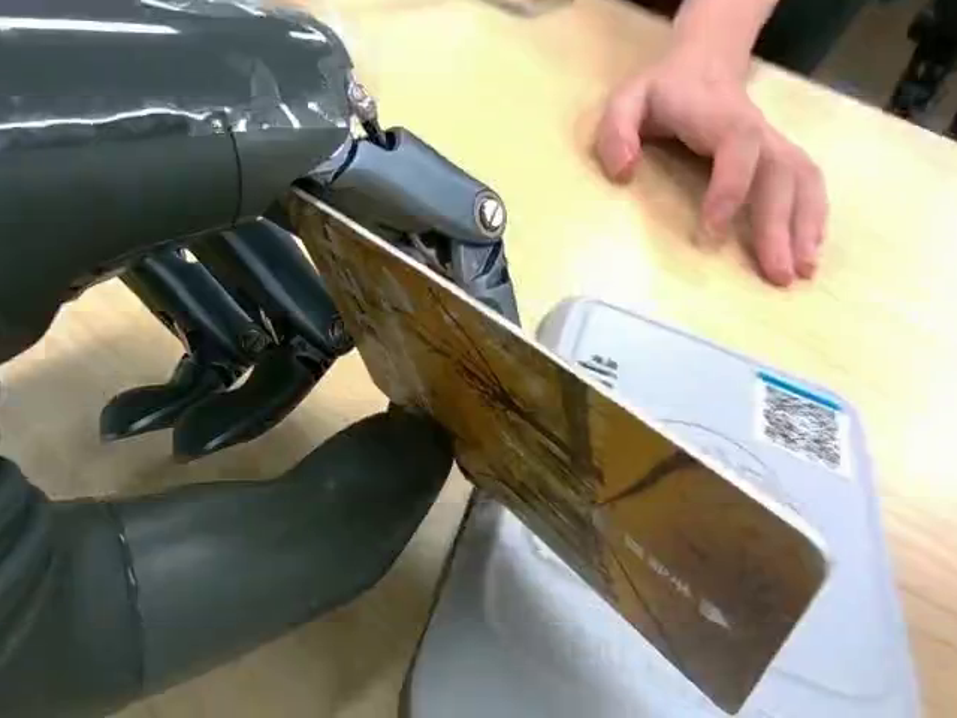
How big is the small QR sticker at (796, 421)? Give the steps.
Actual size ≈ 2.4 cm
Opposite edges: (757, 404), (848, 443)
Size in the image = √((848 - 757)² + (443 - 404)²) = 99 px
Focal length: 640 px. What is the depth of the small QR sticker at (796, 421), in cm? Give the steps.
Depth = focal length · actual size / size in the image = 640 · 2.4 / 99 = 15.5 cm
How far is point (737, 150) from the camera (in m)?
0.281
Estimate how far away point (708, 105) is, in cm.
30.4
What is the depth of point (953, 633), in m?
0.167
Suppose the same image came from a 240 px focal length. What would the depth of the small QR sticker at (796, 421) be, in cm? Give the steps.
Depth = focal length · actual size / size in the image = 240 · 2.4 / 99 = 5.8 cm
